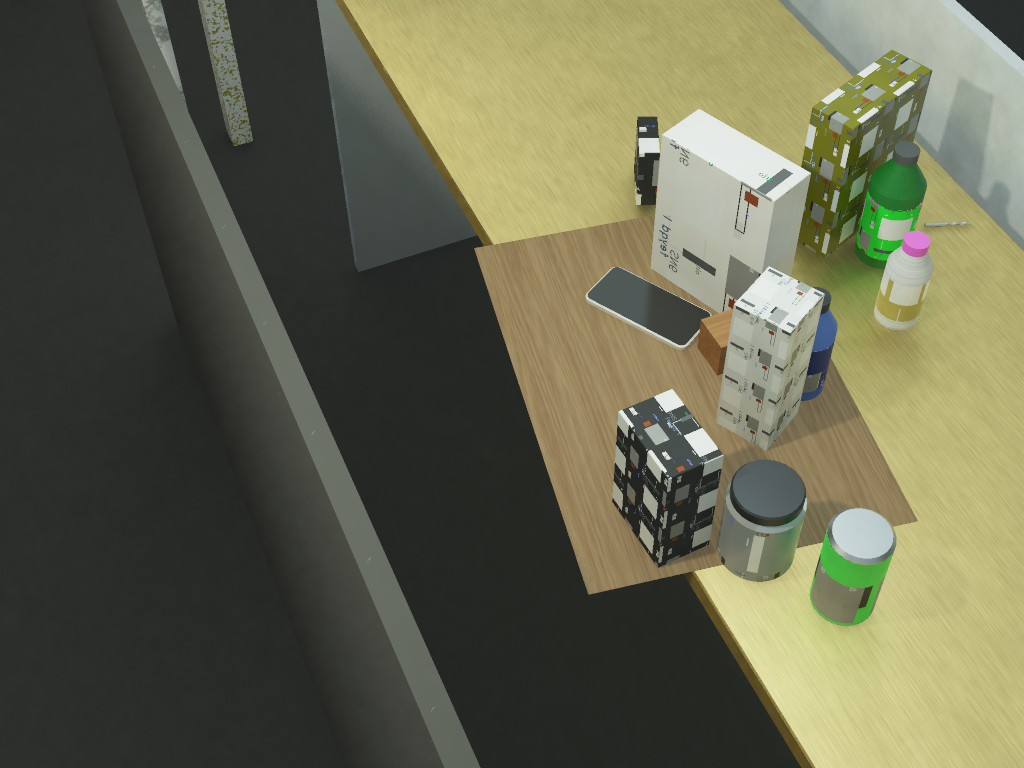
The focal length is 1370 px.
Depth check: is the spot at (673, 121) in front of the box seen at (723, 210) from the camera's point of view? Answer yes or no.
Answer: No.
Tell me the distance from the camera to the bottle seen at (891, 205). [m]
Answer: 1.64 meters.
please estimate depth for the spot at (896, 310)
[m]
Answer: 1.63 meters.
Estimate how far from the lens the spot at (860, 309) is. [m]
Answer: 1.67 meters.
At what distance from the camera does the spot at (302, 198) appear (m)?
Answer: 2.84 meters.
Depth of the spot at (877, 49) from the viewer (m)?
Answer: 1.99 meters.
